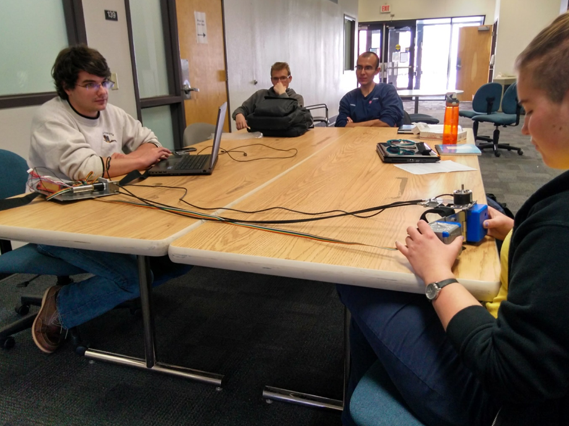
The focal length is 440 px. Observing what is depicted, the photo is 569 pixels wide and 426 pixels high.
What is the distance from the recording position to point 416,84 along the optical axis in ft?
42.4

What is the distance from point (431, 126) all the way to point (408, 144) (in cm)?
69

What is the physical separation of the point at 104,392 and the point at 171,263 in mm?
510

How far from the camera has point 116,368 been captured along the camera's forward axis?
1.71 metres

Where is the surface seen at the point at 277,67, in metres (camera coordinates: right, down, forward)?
(-0.05, -1.13, 3.38)

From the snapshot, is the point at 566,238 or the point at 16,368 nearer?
the point at 566,238

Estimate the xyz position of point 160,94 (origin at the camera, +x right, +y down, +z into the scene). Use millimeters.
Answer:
(-1153, -1096, 4045)

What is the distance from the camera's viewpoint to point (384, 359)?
874mm

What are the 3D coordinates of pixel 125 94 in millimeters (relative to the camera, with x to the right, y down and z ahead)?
(-1270, -953, 3496)

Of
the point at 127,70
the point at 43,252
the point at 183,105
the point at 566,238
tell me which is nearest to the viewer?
the point at 566,238

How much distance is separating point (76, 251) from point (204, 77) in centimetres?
338

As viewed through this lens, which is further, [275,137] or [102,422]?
[275,137]

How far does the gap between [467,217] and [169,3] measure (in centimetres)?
378

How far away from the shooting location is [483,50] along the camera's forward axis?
11515 millimetres

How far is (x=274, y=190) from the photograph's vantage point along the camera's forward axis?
1.51 meters

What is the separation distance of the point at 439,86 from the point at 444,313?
1367 cm

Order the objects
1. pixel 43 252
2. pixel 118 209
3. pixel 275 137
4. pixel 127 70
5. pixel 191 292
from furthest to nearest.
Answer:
pixel 127 70 → pixel 275 137 → pixel 191 292 → pixel 43 252 → pixel 118 209

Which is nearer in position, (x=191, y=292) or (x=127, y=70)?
(x=191, y=292)

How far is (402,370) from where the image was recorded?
2.73 ft

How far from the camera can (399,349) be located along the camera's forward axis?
0.85 m

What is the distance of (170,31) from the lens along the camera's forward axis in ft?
13.1

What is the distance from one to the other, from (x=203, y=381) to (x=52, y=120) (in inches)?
45.7

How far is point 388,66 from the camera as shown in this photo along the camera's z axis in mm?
12698
